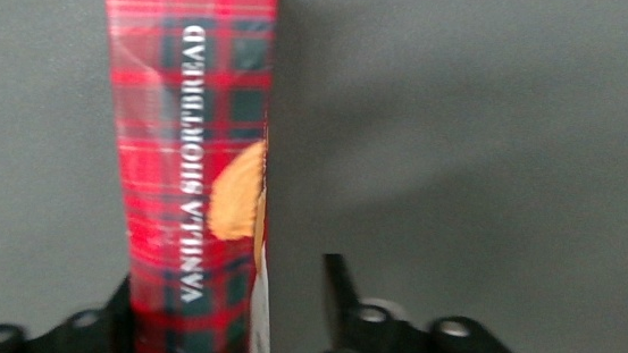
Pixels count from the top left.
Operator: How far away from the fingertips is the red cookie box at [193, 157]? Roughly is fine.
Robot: It measures 0.07 metres.
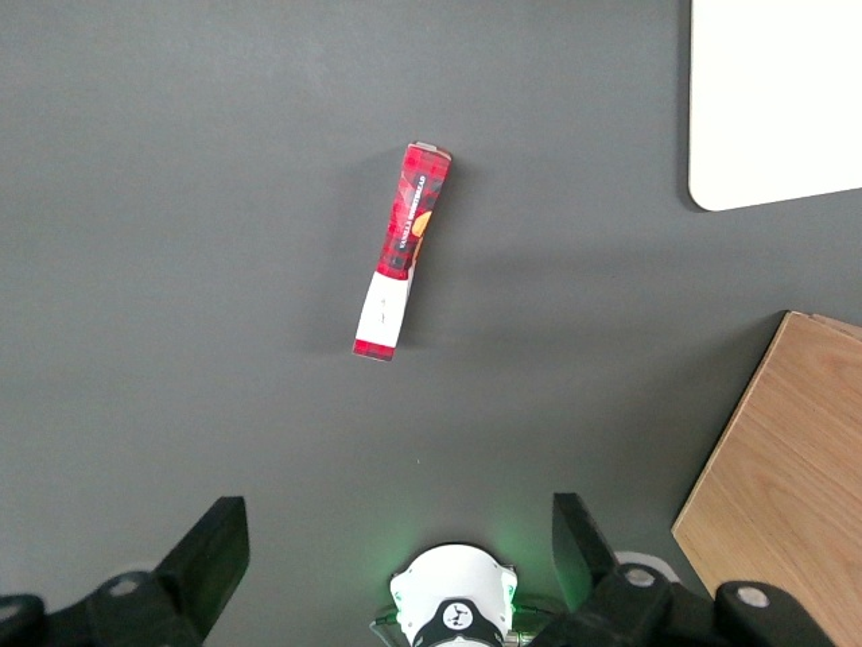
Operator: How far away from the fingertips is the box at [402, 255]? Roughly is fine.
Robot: It measures 0.39 metres.
